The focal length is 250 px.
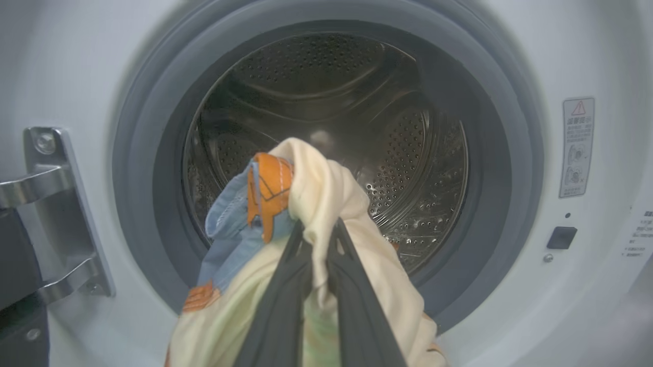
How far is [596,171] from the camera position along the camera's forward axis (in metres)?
0.192

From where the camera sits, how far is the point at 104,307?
0.211 metres

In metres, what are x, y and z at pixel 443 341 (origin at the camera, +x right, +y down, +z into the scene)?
(0.123, 0.153, 0.262)

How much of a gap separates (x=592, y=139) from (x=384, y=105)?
33.6cm

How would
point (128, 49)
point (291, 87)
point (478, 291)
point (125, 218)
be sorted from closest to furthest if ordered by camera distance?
point (128, 49) → point (125, 218) → point (478, 291) → point (291, 87)

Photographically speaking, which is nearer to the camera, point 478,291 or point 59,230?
point 59,230

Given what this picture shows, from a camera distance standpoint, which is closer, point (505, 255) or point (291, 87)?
point (505, 255)

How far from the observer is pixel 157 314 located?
0.220 m

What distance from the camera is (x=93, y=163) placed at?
6.54 inches

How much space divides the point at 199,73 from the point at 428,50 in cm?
14.6

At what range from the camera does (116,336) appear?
0.221 meters

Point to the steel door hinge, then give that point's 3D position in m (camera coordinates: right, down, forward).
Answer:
(50, 203), at (-0.192, 0.003, 0.161)

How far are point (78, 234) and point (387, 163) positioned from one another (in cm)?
48.8

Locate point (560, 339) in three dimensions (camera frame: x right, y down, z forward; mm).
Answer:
(239, 145, 243)

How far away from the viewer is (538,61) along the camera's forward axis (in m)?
0.158

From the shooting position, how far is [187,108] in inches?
7.04

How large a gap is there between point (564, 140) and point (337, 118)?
366 millimetres

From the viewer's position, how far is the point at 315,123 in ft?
1.630

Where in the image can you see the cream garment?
(327, 203)
